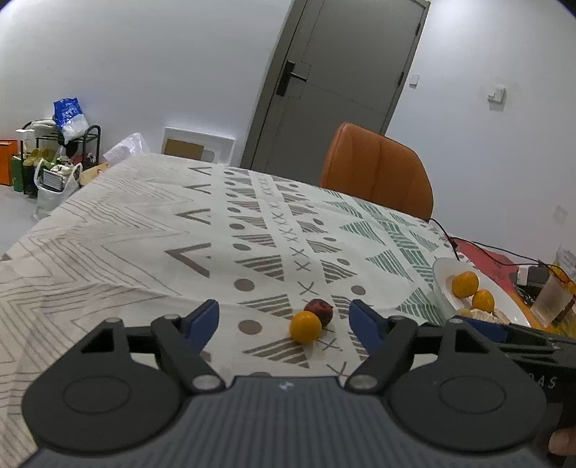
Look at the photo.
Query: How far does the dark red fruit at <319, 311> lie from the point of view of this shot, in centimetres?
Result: roughly 21.2 centimetres
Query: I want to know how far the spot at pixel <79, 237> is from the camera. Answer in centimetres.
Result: roughly 20.1 centimetres
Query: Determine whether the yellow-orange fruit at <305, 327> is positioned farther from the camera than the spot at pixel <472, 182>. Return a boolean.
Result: false
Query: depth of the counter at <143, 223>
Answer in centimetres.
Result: roughly 25.7 centimetres
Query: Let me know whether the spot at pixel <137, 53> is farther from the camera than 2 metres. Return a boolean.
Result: false
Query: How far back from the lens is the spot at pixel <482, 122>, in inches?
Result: roughly 35.8 inches
